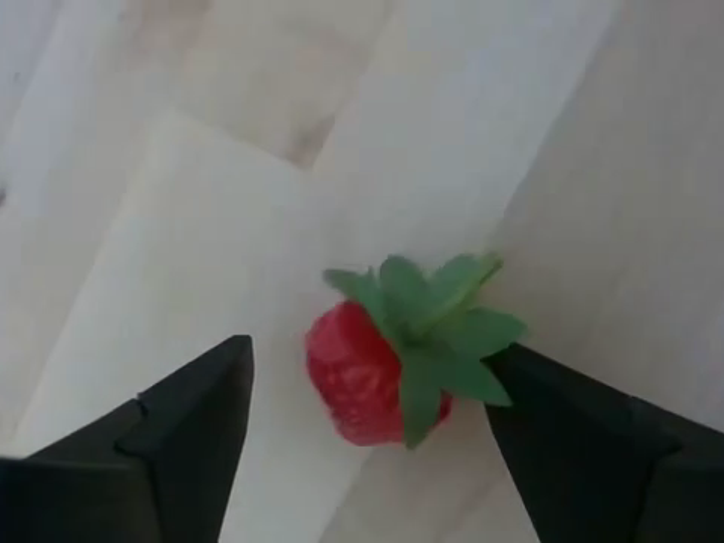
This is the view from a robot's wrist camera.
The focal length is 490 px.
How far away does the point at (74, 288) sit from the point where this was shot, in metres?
0.135 m
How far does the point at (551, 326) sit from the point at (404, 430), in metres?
0.046 m
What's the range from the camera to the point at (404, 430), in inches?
3.4 in
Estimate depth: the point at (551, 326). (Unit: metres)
0.112 m
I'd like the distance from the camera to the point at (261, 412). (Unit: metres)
0.124 m
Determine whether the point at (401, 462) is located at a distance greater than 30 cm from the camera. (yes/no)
No
